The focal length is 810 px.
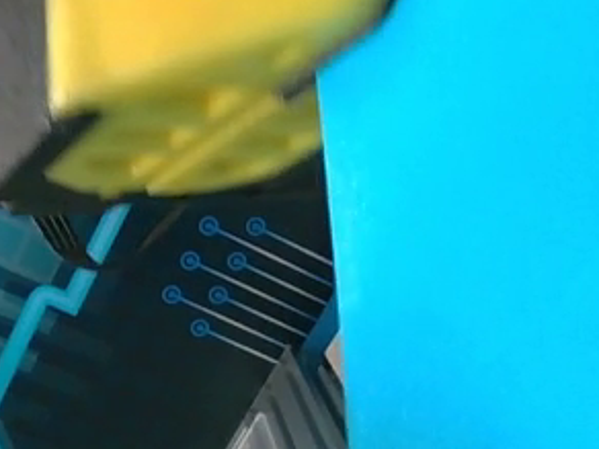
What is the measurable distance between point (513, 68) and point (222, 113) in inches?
1.55

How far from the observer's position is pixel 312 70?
89 mm

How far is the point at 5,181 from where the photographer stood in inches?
4.03

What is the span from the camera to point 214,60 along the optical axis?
3.23 inches

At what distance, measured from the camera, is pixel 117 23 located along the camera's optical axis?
8.3 cm

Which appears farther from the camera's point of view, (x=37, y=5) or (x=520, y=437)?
(x=37, y=5)

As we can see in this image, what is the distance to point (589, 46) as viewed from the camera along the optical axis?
0.199 ft

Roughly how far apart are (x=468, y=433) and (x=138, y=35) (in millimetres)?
50

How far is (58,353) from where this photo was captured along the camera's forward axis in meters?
0.72

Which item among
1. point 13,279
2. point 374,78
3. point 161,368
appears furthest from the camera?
point 161,368

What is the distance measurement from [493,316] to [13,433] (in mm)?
755

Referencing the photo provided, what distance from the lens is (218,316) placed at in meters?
0.75

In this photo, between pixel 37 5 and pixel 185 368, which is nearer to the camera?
pixel 37 5

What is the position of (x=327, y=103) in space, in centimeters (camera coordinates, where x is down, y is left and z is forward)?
(-1.3, -0.3, 8.7)

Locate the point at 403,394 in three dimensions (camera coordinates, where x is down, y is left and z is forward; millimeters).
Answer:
(16, -10, 75)

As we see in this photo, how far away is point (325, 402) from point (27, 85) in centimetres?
59.1

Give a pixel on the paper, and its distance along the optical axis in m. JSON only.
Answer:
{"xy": [573, 300], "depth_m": 0.061}

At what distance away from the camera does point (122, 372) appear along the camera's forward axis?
2.440 feet
